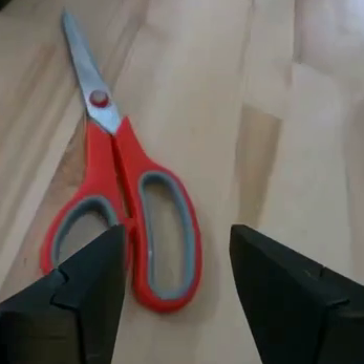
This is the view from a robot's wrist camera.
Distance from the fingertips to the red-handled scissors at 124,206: 70 mm.
